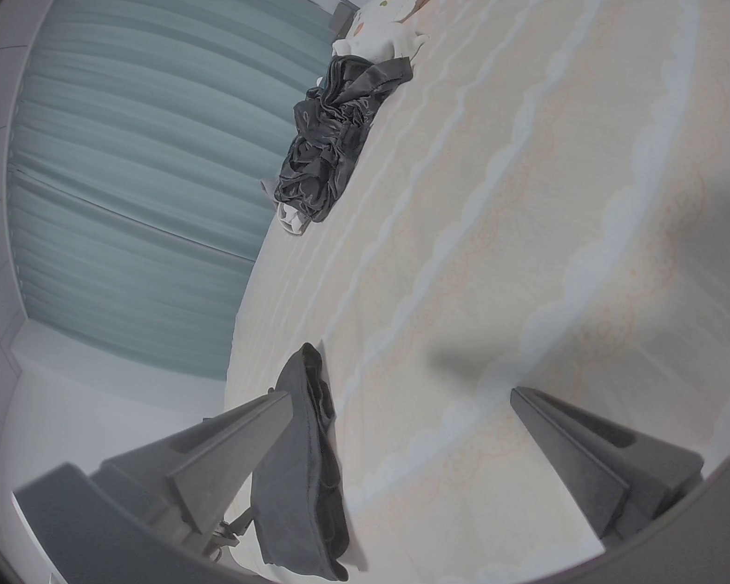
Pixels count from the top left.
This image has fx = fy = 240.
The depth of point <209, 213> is 1.464 m.
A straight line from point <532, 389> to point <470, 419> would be 0.034 m long.
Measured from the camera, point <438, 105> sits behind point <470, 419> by 0.087 m.
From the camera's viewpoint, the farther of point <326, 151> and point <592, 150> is point <326, 151>.
